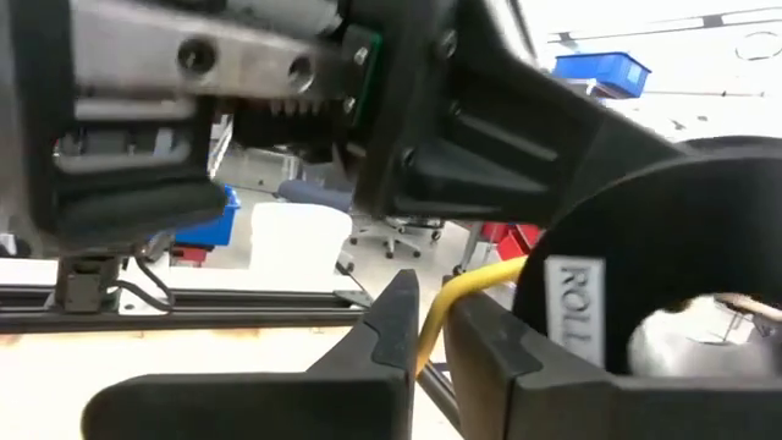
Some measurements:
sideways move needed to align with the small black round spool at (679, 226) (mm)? right: 43 mm
